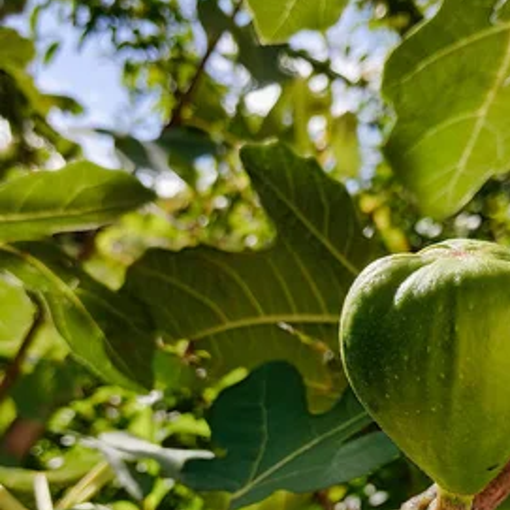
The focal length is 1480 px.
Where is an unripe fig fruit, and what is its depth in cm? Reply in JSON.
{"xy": [456, 356], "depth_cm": 27.6}
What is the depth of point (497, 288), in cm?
27.5
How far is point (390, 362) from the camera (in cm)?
28.2
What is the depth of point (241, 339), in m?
0.48
